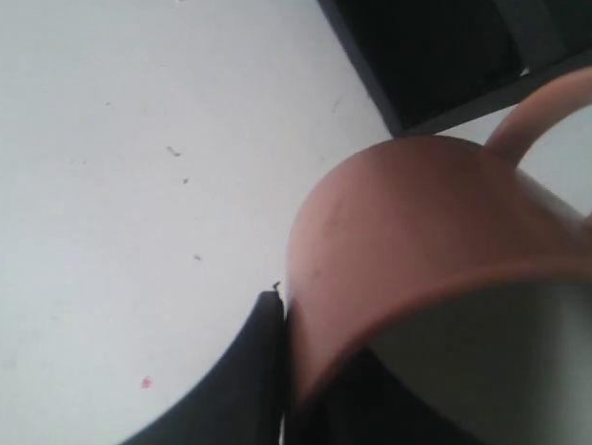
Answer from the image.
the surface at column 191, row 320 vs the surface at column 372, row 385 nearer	surface at column 372, row 385
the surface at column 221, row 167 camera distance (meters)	0.33
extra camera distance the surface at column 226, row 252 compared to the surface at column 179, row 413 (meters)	0.26
